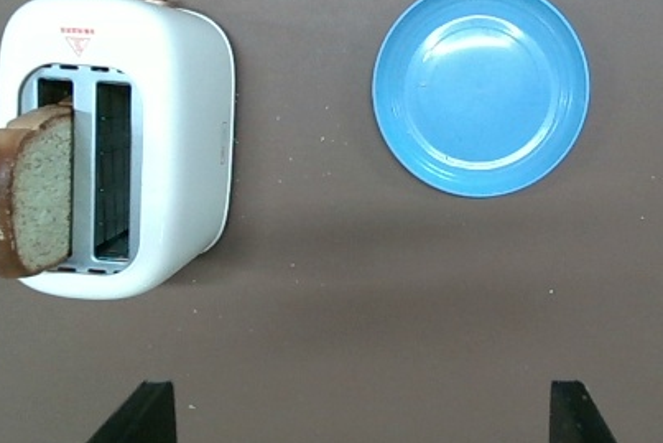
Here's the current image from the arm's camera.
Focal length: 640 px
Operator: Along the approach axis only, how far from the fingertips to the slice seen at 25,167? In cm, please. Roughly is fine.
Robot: 23 centimeters
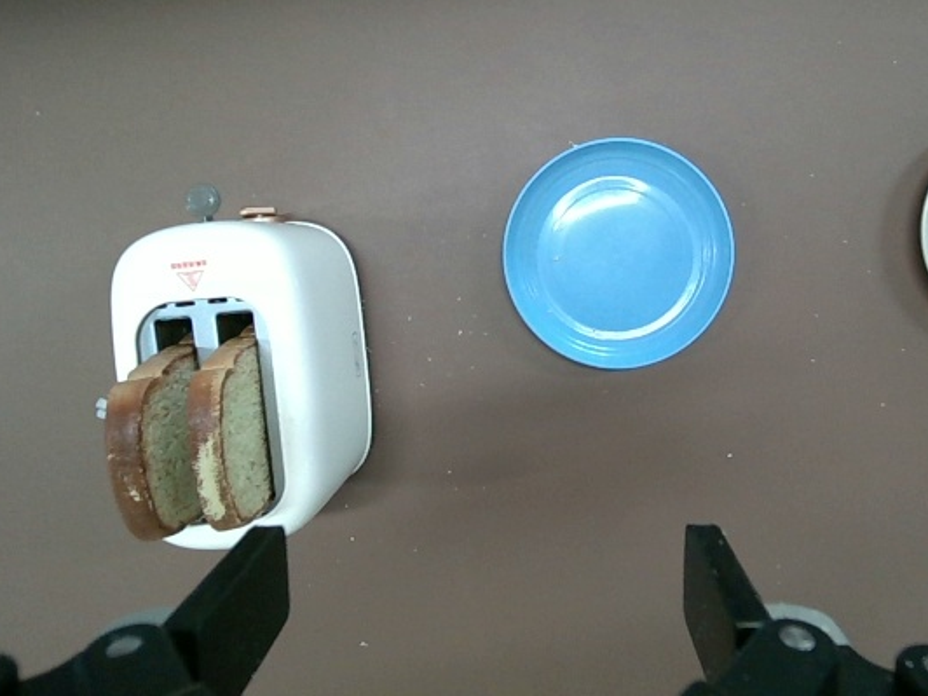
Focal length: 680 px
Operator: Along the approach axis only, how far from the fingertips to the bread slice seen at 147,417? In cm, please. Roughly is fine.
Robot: 22 centimeters
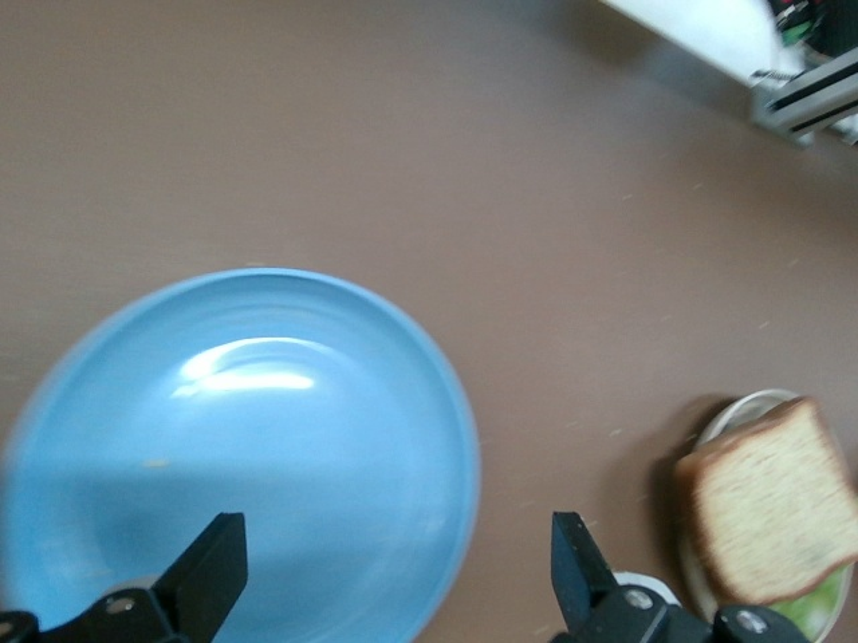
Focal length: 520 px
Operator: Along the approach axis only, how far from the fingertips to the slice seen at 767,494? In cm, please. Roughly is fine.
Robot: 19 centimeters
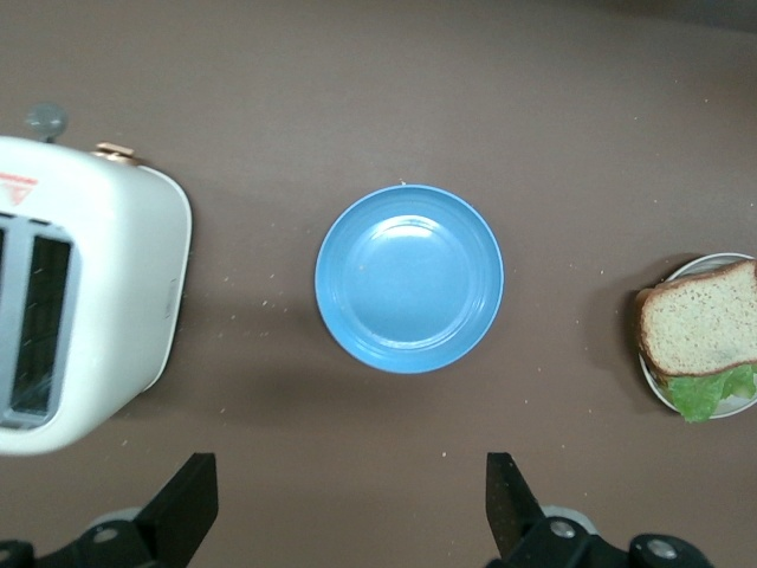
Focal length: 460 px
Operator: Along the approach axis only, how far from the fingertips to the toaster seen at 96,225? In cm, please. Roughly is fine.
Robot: 15 centimeters
